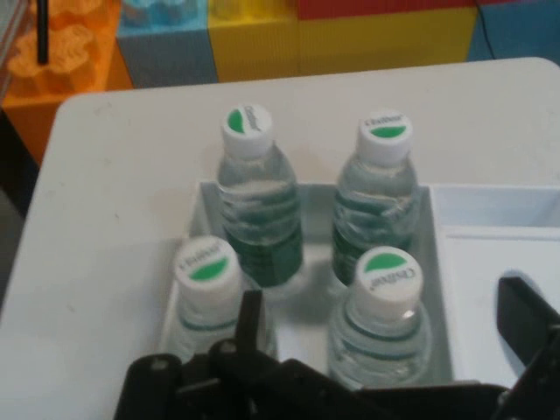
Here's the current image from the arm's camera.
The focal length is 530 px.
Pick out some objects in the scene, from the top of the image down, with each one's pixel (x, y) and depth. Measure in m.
1. blue building block: [519, 28], 0.904 m
2. yellow building block: [250, 39], 0.894 m
3. yellow building block: [385, 41], 0.907 m
4. blue building block: [161, 43], 0.893 m
5. orange building block: [85, 56], 0.792 m
6. clear plastic water bottle: [377, 199], 0.345 m
7. clear plastic water bottle: [260, 199], 0.355 m
8. white plastic tray: [465, 238], 0.403 m
9. clear plastic water bottle: [208, 276], 0.260 m
10. clear plastic water bottle: [381, 334], 0.284 m

